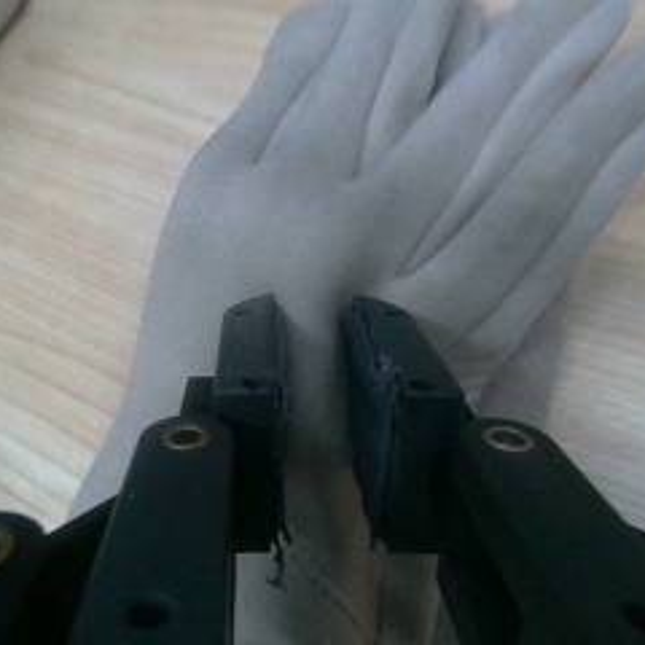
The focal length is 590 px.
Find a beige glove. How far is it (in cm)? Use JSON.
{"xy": [415, 173], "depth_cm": 12.4}
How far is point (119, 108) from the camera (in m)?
0.199
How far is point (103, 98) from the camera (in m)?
0.203
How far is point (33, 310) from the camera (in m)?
0.173
